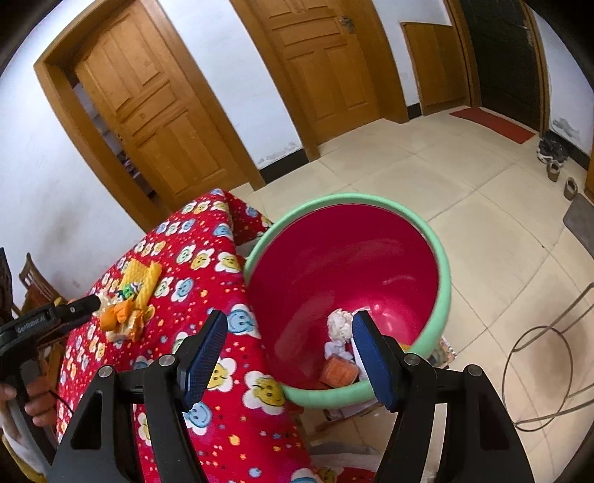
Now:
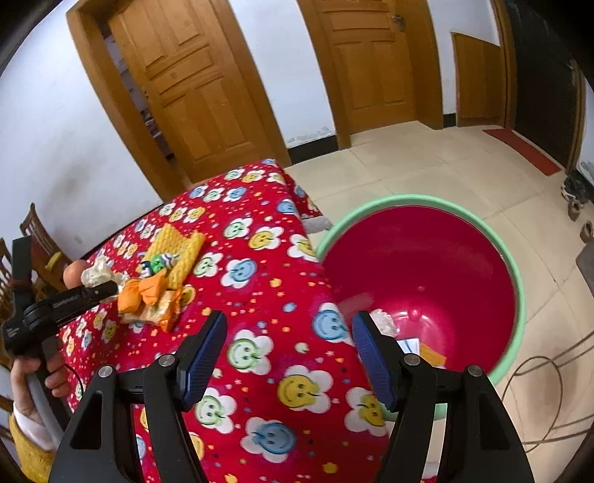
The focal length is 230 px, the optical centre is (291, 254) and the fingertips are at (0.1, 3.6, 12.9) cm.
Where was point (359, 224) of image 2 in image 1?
[287, 230]
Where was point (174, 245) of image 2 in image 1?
[140, 275]
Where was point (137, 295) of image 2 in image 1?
[113, 316]
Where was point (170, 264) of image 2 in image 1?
[137, 290]
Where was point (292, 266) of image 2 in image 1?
[216, 278]
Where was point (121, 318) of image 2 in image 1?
[106, 338]
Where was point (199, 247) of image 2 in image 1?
[158, 274]
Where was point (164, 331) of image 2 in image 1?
[133, 342]
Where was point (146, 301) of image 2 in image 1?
[119, 320]
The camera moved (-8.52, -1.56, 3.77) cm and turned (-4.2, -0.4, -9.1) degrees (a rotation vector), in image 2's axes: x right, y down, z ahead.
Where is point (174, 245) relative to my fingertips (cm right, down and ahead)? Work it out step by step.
Match in image 1: (140, 275)
Lens distortion: too large to triangulate
Depth ~ 26.3 cm
Right of the camera ~ -14.9 cm
Down from the camera ~ -1.1 cm
From the fingertips = (right, down, depth) - fingertips = (-14.9, -1.1, 26.3) - (0.1, 3.6, 12.9) = (-15.0, -4.7, 13.4) cm
Between the fingers? no
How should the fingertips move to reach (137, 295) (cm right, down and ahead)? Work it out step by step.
Match in image 1: (113, 316)
Lens distortion: too large to triangulate
Depth ~ 20.0 cm
Right of the camera ~ -16.3 cm
Down from the camera ~ 4.3 cm
From the fingertips = (right, down, depth) - fingertips = (-16.3, 4.3, 20.0) - (0.1, 3.6, 12.9) = (-16.4, 0.7, 7.1) cm
Between the fingers? no
